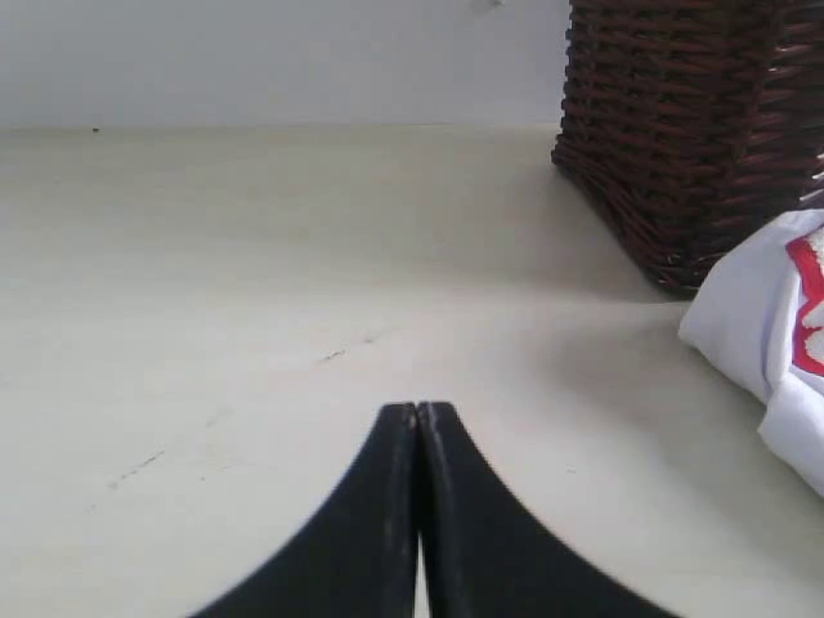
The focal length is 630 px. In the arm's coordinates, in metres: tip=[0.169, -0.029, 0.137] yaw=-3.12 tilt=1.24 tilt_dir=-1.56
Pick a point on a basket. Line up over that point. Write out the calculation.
Basket: pixel (695, 116)
Where the gripper would land: below the image
Gap right in the image ≈ 0.176 m
Gap up in the image ≈ 0.294 m
Image right, in the arm's axes = (cos(yaw), sin(yaw)) = (cos(-3.12), sin(-3.12)) = (-1.000, -0.022)
Image up, in the arm's axes = (-sin(yaw), cos(yaw)) = (0.022, -1.000)
Move = gap right × image right + gap up × image up = 0.176 × (-1.000, -0.022) + 0.294 × (0.022, -1.000) = (-0.170, -0.298) m
Goal = tip + move = (0.169, -0.029) + (-0.170, -0.298) = (-0.001, -0.327) m
Distance to move = √((-0.170)² + (-0.298)²) = 0.343 m
Lined up before the move (within 0.02 m)? 0.343 ≥ 0.02, so no
